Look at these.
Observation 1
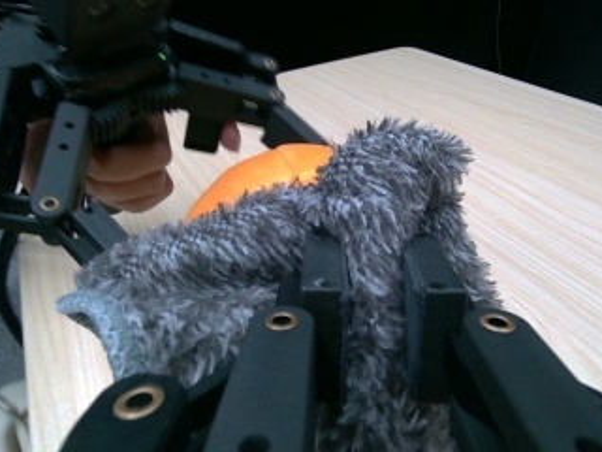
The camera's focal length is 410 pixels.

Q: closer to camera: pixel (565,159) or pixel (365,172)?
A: Pixel (365,172)
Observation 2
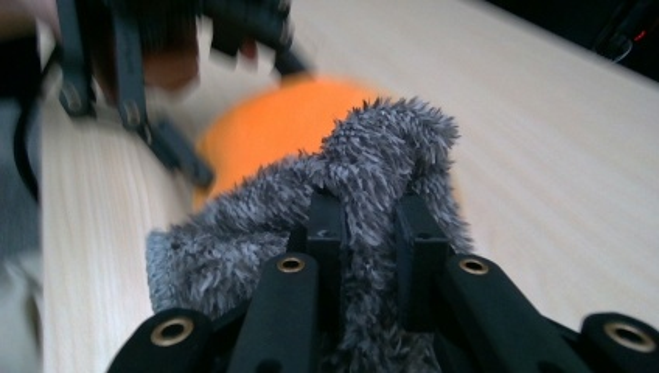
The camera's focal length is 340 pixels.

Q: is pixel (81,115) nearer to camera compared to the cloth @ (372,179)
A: No
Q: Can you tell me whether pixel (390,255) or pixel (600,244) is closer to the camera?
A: Pixel (390,255)
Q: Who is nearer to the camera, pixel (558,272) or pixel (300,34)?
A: Pixel (558,272)
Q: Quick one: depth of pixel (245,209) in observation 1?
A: 9.8cm
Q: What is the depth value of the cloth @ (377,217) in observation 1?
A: 8.6cm
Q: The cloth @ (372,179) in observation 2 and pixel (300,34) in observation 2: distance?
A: 37.8cm
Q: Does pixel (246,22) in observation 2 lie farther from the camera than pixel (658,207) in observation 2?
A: No
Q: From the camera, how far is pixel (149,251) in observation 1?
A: 9.8cm
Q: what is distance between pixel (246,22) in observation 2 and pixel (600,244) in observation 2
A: 26.3cm
